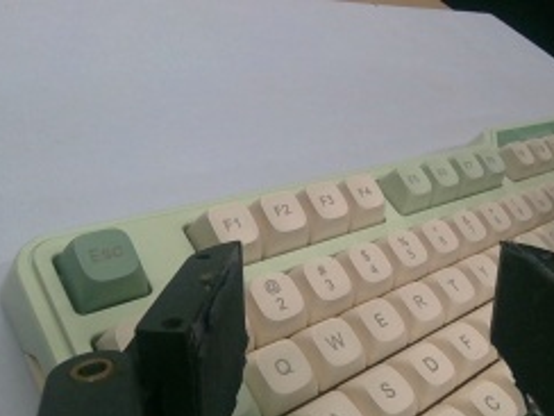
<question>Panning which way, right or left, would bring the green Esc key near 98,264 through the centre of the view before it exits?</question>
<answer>left</answer>
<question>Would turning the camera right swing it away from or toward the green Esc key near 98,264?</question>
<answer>away from</answer>
